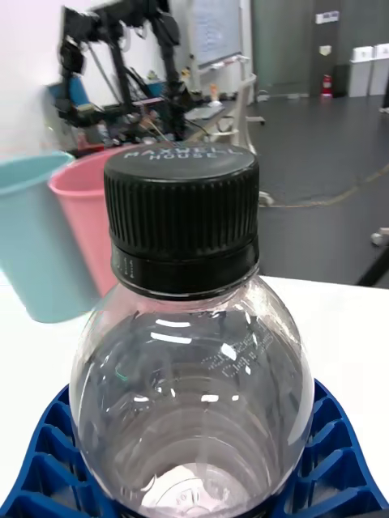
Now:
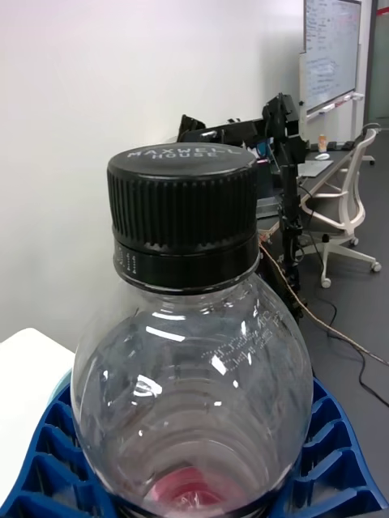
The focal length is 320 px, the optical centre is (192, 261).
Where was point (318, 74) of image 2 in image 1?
[205, 31]
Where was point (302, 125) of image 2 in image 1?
[195, 78]
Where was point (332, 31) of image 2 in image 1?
out of view
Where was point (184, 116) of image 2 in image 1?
[66, 11]
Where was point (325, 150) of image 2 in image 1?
[217, 99]
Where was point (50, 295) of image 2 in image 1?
out of view
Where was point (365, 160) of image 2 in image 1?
[256, 121]
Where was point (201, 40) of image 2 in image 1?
out of view
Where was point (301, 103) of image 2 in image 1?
[192, 56]
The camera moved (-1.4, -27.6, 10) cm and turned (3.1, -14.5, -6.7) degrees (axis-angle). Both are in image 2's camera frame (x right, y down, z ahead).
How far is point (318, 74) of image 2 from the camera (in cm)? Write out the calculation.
Match in image 1: (205, 31)
Lens distortion: too large to triangulate
Estimated depth ≈ 290.6 cm
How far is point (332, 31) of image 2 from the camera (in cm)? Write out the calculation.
Match in image 1: out of view, so can't triangulate
Estimated depth ≈ 301.4 cm
